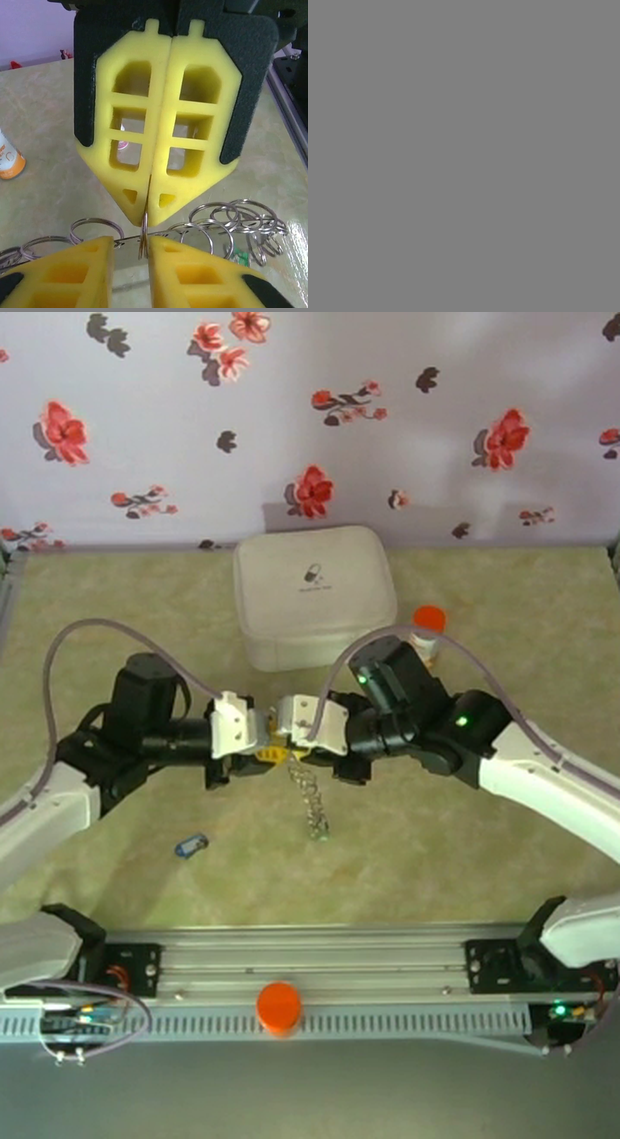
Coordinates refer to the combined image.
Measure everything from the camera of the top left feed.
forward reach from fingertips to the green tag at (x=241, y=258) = 11.2 centimetres
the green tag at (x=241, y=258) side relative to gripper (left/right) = right
